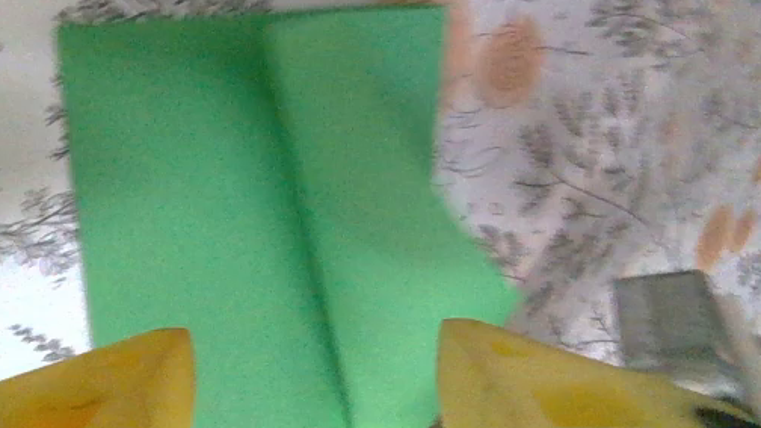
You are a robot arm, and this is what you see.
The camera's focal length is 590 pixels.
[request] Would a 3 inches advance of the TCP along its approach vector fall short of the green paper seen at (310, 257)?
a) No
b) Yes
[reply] a
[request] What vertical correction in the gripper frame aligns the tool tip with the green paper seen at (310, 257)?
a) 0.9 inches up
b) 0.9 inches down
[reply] b
